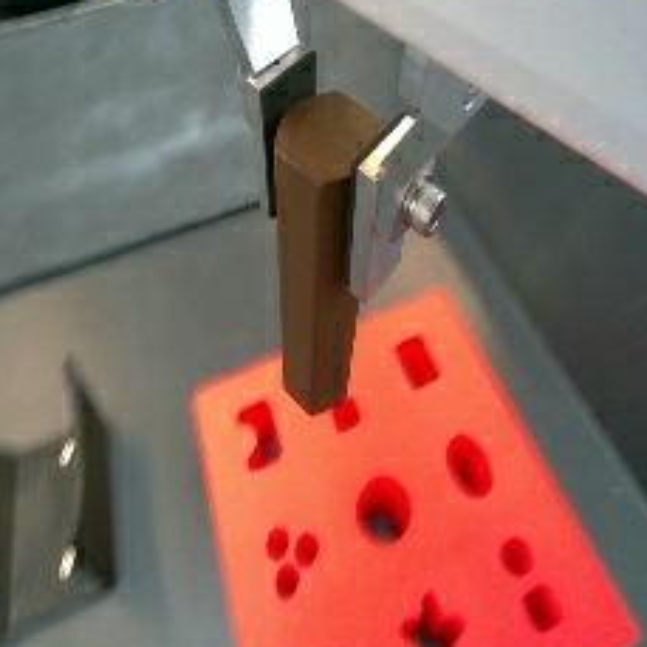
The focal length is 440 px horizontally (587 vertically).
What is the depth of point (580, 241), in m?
0.363
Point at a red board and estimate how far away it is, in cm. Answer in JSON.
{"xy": [413, 529], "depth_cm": 29.7}
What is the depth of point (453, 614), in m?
0.272
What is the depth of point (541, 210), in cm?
40.0
